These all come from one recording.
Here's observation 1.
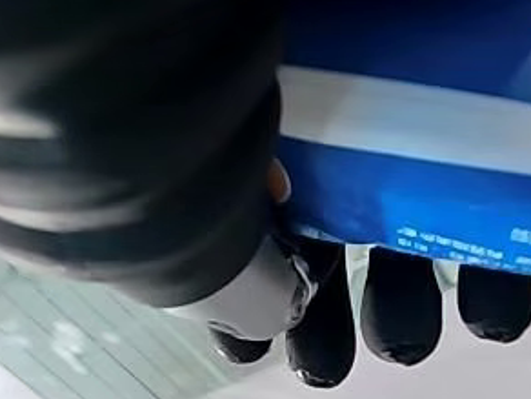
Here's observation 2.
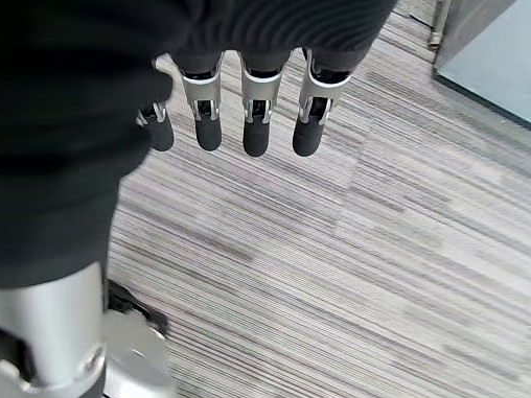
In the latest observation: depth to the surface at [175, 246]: 22.0 inches.
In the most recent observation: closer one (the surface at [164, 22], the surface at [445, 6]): The surface at [164, 22].
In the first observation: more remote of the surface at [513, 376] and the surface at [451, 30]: The surface at [513, 376].
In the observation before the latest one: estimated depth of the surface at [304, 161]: 4.1 inches.
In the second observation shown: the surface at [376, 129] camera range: 29.2 inches.
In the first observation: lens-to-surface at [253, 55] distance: 3.1 inches.
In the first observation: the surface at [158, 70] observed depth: 2.6 inches.
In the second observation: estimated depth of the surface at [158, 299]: 20.6 inches.
